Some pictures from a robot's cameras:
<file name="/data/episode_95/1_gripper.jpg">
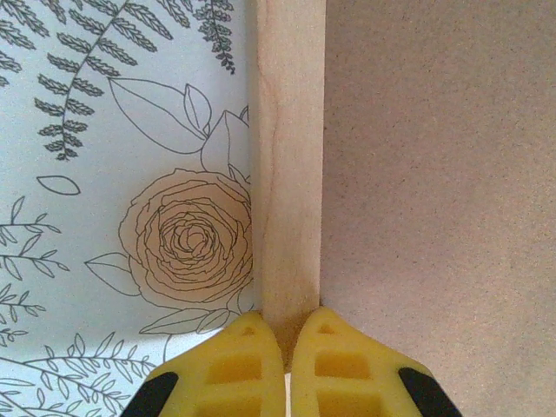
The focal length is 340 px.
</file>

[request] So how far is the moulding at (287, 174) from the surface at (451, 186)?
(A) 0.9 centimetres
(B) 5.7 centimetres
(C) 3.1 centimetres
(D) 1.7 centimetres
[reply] (B) 5.7 centimetres
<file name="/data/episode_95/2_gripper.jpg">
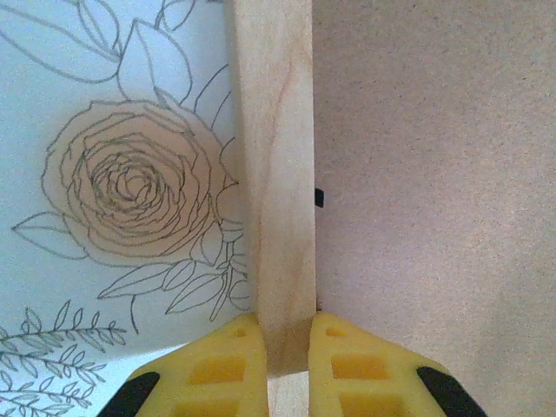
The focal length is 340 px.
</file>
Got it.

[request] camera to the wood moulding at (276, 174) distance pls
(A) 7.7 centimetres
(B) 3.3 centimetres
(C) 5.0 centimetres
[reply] (A) 7.7 centimetres
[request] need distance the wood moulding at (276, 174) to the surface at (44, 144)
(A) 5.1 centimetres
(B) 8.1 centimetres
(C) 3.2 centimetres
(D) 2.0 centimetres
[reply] (A) 5.1 centimetres
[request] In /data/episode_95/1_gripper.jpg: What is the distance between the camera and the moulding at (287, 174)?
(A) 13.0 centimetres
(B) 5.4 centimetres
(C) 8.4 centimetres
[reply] (C) 8.4 centimetres
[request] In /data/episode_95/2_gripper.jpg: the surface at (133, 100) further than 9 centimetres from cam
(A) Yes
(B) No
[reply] (B) No
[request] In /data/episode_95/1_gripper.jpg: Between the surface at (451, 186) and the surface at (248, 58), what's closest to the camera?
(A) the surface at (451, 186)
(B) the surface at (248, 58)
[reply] (B) the surface at (248, 58)
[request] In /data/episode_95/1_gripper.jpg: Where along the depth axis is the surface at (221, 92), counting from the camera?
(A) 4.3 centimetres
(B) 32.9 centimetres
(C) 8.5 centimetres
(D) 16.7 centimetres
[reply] (C) 8.5 centimetres
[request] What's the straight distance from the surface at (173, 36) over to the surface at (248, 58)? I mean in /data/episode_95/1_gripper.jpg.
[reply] 1.8 centimetres.
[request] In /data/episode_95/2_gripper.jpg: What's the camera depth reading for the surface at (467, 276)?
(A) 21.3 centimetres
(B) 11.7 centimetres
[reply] (B) 11.7 centimetres
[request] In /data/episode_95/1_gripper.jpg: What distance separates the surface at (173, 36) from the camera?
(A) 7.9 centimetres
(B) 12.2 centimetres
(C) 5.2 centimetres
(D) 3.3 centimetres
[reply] (A) 7.9 centimetres
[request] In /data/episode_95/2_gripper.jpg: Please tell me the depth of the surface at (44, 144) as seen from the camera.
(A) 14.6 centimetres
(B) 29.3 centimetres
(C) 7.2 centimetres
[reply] (C) 7.2 centimetres
